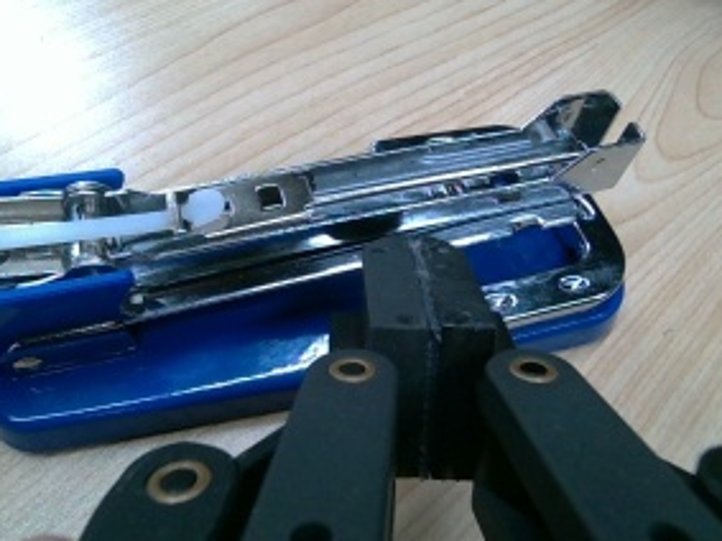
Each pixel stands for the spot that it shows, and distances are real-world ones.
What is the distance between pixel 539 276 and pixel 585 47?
0.12 metres

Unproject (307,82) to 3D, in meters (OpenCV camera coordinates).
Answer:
(-0.016, -0.057, 0.169)

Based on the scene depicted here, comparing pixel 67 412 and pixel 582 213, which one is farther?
pixel 582 213

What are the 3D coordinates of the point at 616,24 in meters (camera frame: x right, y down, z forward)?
(0.095, -0.091, 0.207)

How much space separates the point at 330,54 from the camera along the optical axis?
0.18 m

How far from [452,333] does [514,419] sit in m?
0.02

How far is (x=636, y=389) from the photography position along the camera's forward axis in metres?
0.12

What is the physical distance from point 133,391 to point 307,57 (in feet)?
0.40

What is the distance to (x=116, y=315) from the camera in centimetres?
9.6

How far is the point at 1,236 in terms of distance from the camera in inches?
3.51

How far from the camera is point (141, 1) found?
0.18 m

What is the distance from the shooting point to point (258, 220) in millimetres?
97

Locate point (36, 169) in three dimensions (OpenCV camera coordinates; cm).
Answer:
(-8.3, -2.6, 13.9)

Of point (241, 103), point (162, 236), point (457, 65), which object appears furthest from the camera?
point (457, 65)

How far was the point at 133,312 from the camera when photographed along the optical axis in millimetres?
98

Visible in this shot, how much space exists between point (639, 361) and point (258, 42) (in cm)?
14.5

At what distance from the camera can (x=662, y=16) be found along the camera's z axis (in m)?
0.21

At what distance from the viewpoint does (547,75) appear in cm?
18.4

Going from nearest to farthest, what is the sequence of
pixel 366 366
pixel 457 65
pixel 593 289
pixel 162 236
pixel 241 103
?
1. pixel 366 366
2. pixel 162 236
3. pixel 593 289
4. pixel 241 103
5. pixel 457 65

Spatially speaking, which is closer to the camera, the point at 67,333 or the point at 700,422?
the point at 67,333

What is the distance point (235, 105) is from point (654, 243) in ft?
0.40

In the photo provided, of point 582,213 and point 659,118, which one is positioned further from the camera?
point 659,118

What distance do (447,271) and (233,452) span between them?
5.4cm
